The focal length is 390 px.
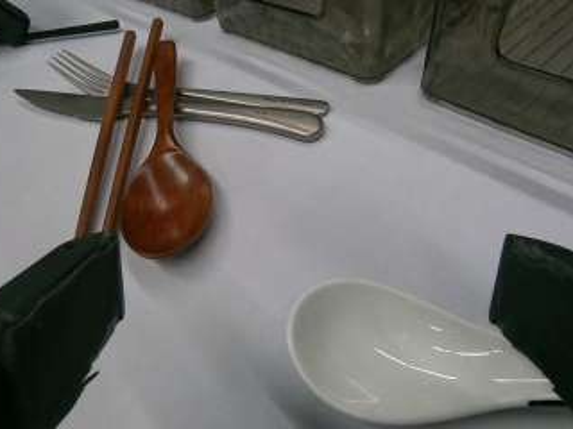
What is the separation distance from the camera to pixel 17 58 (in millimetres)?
328

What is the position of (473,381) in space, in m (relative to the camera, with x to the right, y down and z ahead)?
(0.055, 0.049, 0.116)

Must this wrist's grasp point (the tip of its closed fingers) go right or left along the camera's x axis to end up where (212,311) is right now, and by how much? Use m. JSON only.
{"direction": "left", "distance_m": 0.031}

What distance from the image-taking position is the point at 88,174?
0.200 metres

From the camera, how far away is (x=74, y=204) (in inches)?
7.68

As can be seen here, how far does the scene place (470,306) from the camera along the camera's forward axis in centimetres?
13.6

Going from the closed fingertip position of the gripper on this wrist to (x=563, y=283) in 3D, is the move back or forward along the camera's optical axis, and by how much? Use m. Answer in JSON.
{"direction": "back", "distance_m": 0.042}

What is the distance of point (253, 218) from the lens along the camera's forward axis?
0.567 feet

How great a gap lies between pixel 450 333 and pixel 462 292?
20mm

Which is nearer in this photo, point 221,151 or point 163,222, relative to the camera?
point 163,222

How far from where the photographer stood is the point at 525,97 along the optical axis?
171mm

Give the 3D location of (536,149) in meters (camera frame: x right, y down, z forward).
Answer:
(0.111, -0.029, 0.178)

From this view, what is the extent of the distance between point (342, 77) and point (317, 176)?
8.2 centimetres

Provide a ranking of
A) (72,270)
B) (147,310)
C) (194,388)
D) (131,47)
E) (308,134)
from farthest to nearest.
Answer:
(131,47) > (308,134) > (147,310) > (194,388) > (72,270)

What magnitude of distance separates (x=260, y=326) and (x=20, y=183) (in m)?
0.171

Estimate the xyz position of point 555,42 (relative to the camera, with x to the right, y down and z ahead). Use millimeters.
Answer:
(151, -97, 225)

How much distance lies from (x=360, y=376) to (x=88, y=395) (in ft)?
0.304

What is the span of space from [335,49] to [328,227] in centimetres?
12.0

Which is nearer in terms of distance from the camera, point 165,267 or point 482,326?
point 482,326

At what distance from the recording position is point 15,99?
0.917 ft

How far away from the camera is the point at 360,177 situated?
0.594 feet

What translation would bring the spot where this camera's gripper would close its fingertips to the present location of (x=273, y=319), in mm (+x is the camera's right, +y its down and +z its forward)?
(-8, 31, 28)

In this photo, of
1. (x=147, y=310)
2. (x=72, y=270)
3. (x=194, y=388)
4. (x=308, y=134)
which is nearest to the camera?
(x=72, y=270)

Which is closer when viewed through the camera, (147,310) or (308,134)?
(147,310)

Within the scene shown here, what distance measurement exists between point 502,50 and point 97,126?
22.2 cm

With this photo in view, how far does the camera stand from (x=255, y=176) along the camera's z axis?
0.625 ft

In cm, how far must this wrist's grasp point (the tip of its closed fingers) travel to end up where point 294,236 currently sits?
5.1
